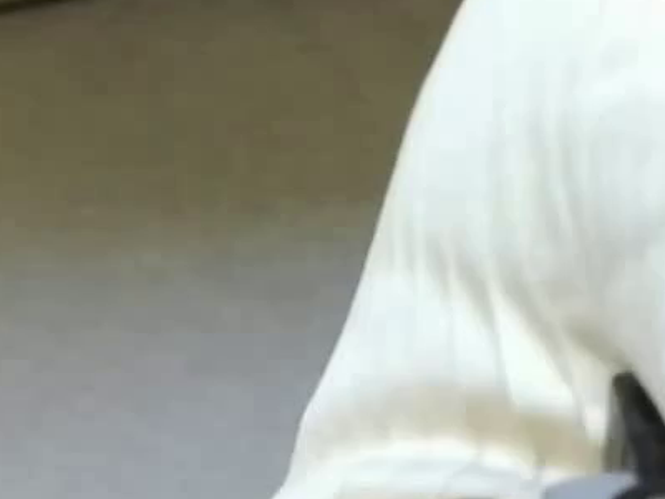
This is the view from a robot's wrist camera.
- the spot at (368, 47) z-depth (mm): 517
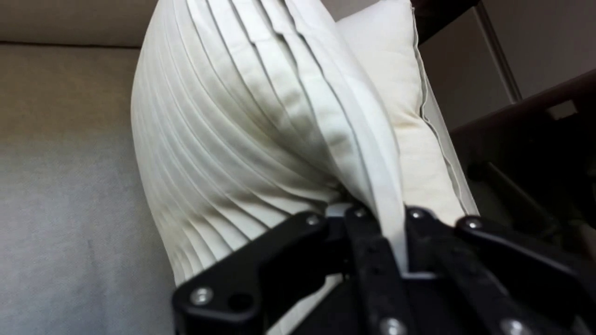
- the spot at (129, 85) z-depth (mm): 454
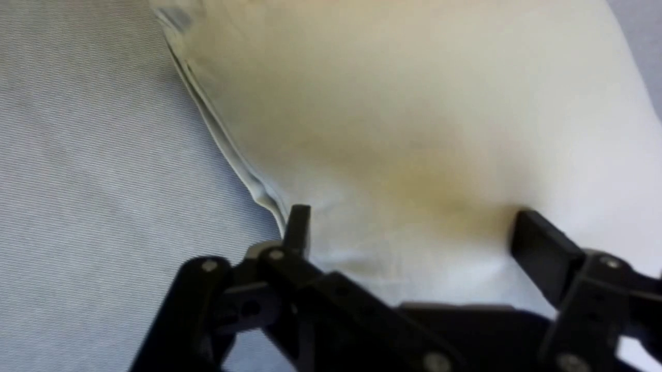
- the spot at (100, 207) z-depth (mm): 228
